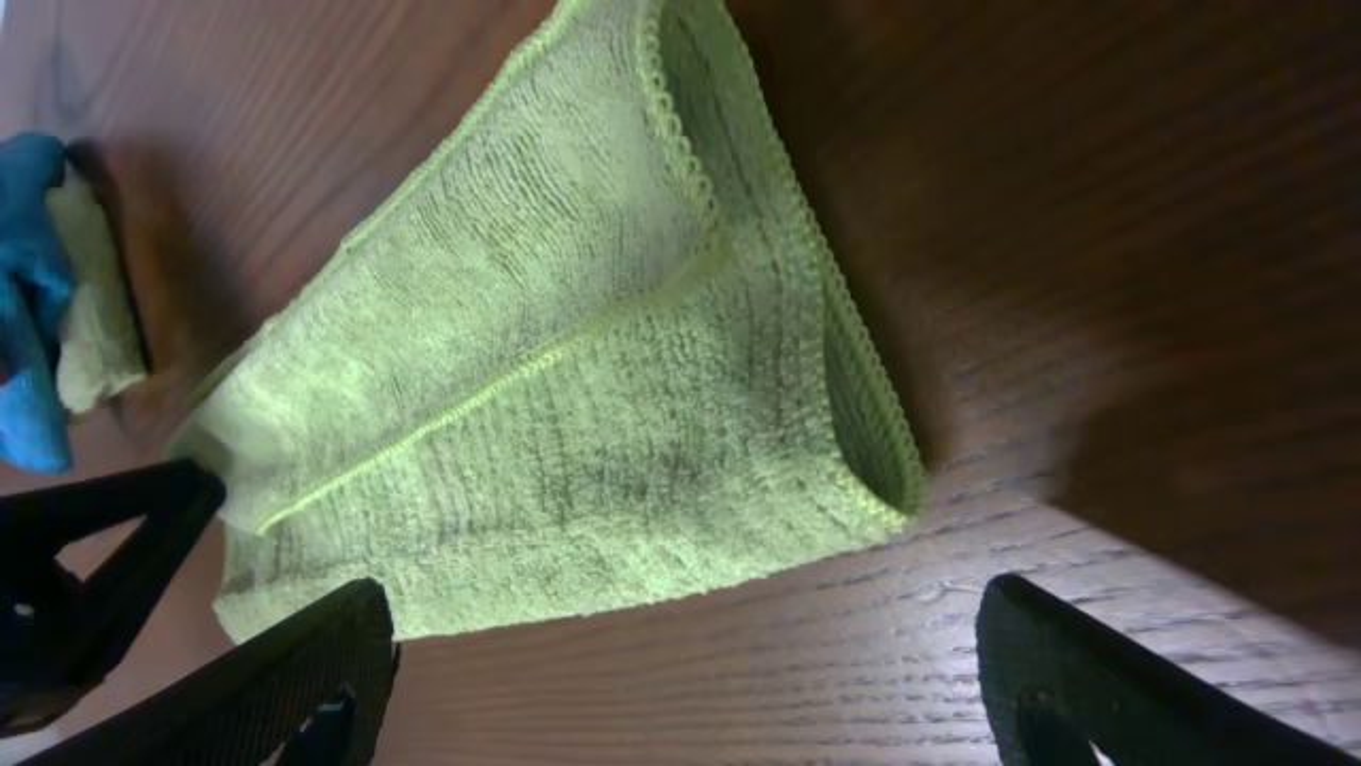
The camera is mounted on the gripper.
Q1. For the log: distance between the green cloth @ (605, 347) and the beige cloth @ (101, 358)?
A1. 34.8 centimeters

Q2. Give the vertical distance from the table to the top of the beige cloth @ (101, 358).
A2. 2.7 centimeters

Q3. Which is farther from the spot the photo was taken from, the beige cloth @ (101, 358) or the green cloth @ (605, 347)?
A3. the beige cloth

